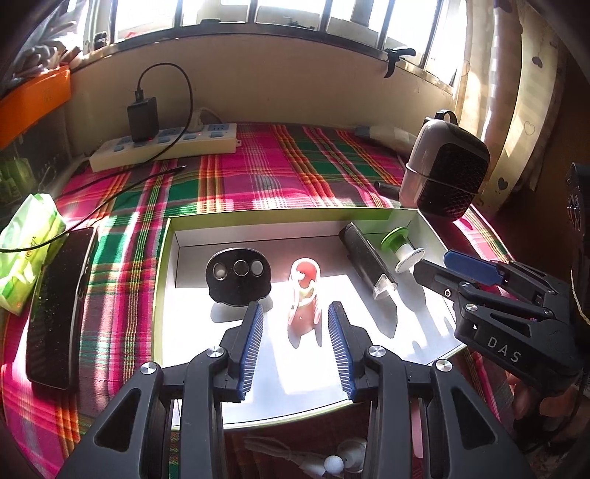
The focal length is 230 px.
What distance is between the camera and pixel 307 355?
14.1 cm

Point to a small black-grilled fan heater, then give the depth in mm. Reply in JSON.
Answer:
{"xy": [446, 177], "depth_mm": 218}

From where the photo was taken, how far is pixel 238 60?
0.982 ft

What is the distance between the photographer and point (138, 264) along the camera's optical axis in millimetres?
164

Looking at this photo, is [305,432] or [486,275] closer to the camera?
[305,432]

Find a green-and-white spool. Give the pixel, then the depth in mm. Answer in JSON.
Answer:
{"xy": [400, 245], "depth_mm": 193}

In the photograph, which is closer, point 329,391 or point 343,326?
point 343,326

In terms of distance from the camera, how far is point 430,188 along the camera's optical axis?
23.2 centimetres

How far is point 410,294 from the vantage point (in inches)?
7.37

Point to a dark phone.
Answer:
(59, 310)

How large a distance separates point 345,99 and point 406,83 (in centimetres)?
17.6

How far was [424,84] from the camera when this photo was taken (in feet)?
1.288

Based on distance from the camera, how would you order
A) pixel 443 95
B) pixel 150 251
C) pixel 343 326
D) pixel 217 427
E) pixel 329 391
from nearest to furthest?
pixel 217 427 < pixel 343 326 < pixel 329 391 < pixel 150 251 < pixel 443 95

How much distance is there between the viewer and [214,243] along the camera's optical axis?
7.34 inches

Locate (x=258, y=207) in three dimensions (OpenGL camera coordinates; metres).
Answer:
(-0.038, 0.045, -0.233)

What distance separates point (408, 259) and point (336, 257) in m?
0.066

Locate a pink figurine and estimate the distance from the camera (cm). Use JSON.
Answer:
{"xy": [304, 299], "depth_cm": 15.3}

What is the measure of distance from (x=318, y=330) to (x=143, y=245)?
0.557 ft

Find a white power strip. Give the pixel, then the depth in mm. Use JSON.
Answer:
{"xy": [161, 144], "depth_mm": 265}

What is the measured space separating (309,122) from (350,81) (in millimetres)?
133

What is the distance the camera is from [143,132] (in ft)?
0.842

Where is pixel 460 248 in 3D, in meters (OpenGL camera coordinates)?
(0.227, 0.003, -0.251)

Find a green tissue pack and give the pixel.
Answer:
(26, 251)
